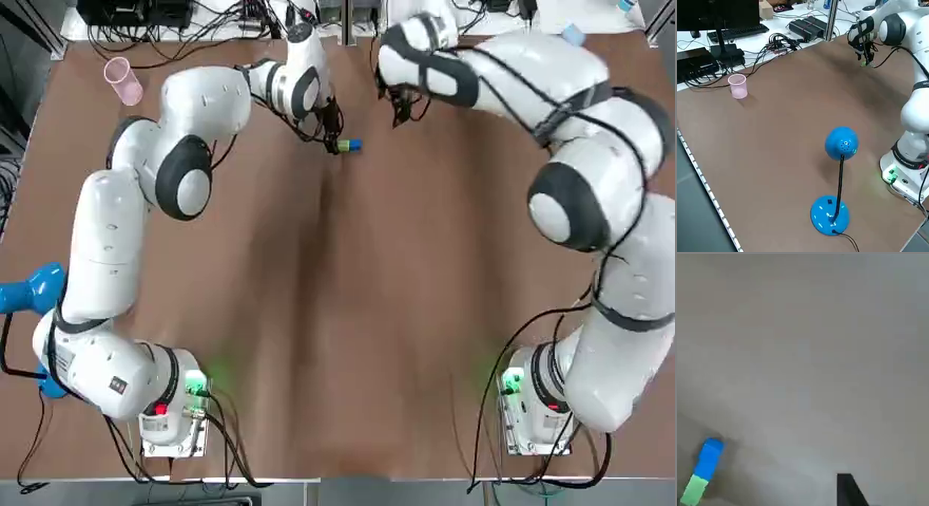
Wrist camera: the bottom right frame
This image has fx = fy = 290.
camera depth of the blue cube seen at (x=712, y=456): 30.5 centimeters
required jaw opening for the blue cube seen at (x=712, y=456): 2.1 centimeters
